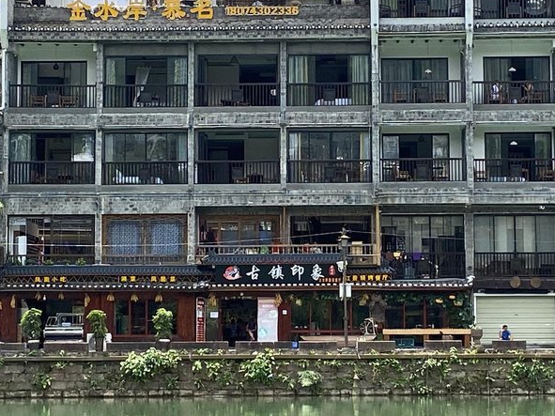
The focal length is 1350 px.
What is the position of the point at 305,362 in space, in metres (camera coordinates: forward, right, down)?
(42.60, 0.89, 4.87)

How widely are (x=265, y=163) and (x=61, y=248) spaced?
8.93m

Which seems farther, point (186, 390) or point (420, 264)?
point (420, 264)

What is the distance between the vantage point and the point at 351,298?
52252mm

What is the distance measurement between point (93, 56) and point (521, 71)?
58.5 ft

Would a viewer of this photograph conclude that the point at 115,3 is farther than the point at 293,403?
Yes

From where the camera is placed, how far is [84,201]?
54.5 m

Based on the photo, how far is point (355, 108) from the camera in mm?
54907

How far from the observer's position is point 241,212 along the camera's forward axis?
55179 millimetres

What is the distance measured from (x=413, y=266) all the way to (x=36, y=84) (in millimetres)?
17392

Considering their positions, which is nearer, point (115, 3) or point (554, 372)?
point (554, 372)

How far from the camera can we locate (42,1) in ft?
224

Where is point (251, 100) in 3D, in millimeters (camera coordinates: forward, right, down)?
(55575, -1086, -4420)

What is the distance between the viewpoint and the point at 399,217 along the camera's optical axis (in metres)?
55.2

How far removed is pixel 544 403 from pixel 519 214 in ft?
48.6

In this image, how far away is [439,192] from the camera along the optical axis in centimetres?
5393

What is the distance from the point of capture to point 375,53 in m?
54.7

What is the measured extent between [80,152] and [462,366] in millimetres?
20332

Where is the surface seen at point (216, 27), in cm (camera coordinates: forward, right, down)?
(5457, -247, -731)

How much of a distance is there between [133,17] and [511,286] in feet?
61.4

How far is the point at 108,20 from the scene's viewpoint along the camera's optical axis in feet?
181
